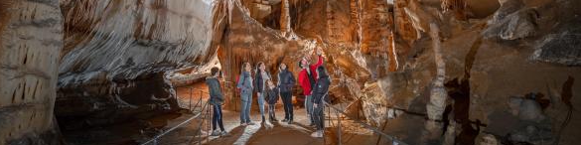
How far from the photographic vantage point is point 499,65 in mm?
4053

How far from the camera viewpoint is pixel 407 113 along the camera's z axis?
4.78 metres

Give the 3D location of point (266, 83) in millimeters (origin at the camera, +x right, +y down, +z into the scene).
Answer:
(-446, 215, 6916)

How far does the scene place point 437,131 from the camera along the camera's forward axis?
13.3ft

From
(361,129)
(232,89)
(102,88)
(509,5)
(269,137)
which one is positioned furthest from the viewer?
(232,89)

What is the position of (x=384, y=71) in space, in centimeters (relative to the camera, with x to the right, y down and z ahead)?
(340, -5, 1318)

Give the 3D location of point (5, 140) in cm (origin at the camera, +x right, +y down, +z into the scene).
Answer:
(-284, 68, 372)

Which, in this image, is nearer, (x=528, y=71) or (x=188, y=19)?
(x=528, y=71)

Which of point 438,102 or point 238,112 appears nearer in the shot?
point 438,102

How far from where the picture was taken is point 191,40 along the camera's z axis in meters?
8.75

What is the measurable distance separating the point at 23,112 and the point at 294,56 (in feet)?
27.4

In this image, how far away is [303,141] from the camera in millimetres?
5121

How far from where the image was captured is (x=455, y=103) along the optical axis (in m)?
4.15

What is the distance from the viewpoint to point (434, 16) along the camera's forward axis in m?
6.60

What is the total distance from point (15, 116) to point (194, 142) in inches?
89.8

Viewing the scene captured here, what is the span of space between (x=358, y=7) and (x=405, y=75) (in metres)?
10.4

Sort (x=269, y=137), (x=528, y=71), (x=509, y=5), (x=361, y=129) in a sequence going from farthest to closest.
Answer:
(x=361, y=129)
(x=269, y=137)
(x=509, y=5)
(x=528, y=71)

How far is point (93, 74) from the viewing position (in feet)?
28.6

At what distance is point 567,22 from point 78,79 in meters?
8.96

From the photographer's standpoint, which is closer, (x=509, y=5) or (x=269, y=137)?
(x=509, y=5)

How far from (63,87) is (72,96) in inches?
15.6

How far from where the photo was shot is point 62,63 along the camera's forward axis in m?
6.27

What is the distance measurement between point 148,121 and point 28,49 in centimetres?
501
